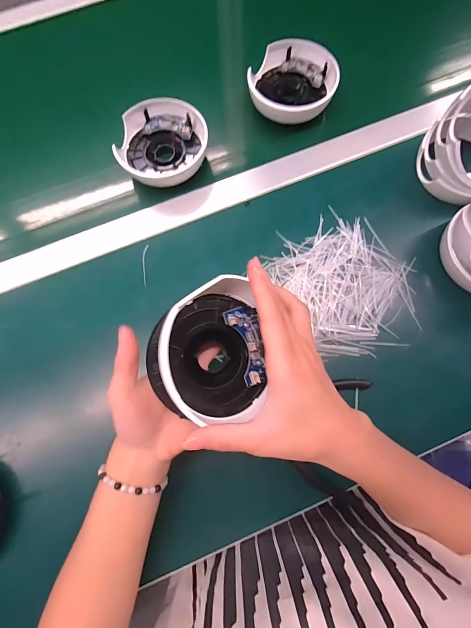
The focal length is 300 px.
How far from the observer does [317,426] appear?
7.71 inches

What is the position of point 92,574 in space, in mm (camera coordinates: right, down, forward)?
(-113, 207, 242)

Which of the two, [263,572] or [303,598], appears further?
[263,572]

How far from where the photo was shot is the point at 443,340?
0.348m

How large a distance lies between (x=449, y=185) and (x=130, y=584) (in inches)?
20.23

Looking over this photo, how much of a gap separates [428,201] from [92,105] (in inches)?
38.44

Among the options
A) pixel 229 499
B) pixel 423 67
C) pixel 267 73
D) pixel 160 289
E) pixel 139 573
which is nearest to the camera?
pixel 139 573

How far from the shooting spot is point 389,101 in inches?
60.30

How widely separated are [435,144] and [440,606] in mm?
425

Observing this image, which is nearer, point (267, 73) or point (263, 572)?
point (263, 572)

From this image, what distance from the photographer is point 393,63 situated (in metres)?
1.458

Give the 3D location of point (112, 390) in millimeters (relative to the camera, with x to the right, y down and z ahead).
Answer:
(-90, 56, 224)

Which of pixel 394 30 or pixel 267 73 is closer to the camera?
pixel 267 73

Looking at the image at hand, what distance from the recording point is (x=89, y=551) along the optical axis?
0.804 feet

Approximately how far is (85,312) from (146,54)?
2.952 ft

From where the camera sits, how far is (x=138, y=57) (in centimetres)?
87.6

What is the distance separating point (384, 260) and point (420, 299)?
6.0 centimetres

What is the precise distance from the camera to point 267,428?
0.648ft

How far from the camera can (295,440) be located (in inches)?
7.68

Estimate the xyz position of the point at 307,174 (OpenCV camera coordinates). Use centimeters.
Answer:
(9.7, -18.8, 41.0)

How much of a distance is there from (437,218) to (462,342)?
157 millimetres

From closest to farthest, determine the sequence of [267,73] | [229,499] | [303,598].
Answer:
[303,598], [229,499], [267,73]

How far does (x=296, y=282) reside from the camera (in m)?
0.354
